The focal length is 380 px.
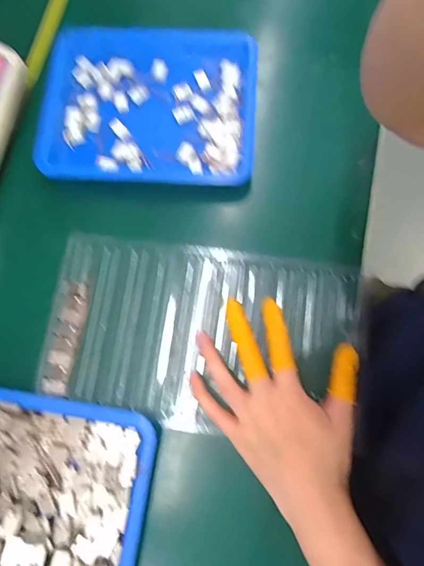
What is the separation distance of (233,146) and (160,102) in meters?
0.096

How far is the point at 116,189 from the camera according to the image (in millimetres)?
383

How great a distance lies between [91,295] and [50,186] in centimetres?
11.7

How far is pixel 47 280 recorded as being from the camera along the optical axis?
37.3cm

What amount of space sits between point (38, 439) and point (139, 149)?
0.960ft

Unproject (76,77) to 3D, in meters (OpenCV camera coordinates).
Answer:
(-0.150, -0.226, 0.421)

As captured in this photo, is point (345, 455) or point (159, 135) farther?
point (159, 135)

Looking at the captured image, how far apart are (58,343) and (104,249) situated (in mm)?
99

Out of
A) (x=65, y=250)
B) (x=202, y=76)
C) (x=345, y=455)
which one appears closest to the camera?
(x=345, y=455)

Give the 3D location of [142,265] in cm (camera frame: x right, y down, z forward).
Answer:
(-6.8, -1.7, 37.3)

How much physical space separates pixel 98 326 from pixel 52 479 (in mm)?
134

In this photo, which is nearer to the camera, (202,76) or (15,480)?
(15,480)

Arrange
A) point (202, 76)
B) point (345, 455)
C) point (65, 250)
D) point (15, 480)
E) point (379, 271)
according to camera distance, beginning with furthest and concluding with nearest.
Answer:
1. point (379, 271)
2. point (202, 76)
3. point (65, 250)
4. point (15, 480)
5. point (345, 455)

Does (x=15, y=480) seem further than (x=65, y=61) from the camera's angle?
No

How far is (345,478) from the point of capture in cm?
28.5

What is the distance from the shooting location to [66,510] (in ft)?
1.043

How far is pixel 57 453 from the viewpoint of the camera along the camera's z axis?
329 mm

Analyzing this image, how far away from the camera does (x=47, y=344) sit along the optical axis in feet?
1.162

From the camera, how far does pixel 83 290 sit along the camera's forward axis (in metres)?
0.363

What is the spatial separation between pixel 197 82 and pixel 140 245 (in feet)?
0.632

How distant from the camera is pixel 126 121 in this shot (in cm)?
40.9

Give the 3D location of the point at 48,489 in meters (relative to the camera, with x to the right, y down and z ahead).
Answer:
(-0.138, 0.174, 0.322)

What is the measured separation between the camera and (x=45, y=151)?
0.387m
